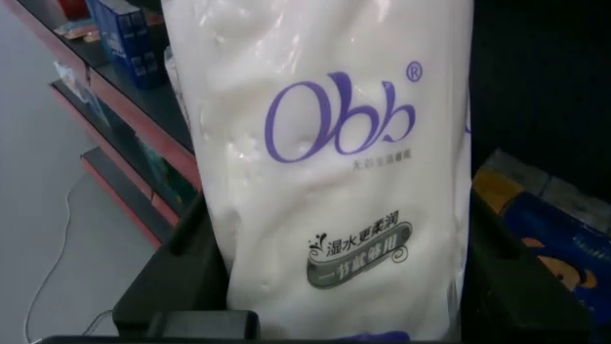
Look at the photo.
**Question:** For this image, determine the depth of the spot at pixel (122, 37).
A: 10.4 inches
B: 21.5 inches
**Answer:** B

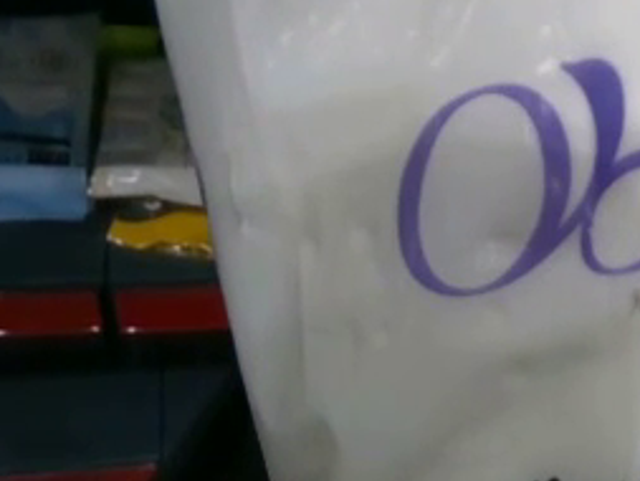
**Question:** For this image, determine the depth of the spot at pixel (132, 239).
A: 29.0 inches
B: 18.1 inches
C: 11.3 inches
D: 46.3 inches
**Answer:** A

